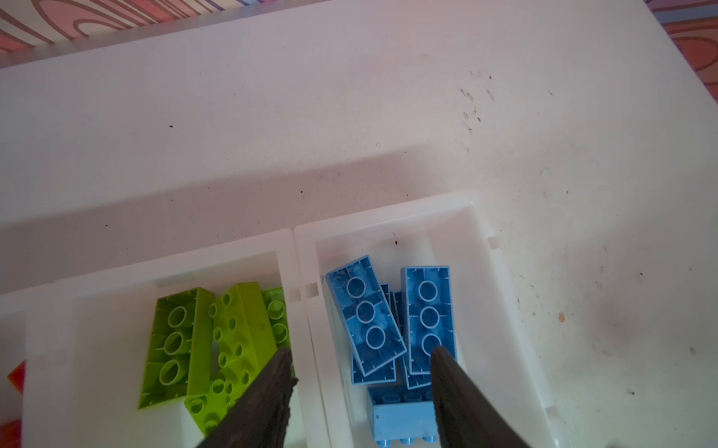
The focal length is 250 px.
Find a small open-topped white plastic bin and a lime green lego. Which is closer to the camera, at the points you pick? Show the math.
Small open-topped white plastic bin: pixel (76, 325), depth ≈ 12.5 cm
Lime green lego: pixel (180, 339), depth ≈ 16.9 cm
Compare the depths: 12.5 < 16.9
Answer: small open-topped white plastic bin
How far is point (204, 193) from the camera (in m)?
0.226
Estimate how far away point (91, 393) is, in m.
0.125
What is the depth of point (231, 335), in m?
0.169
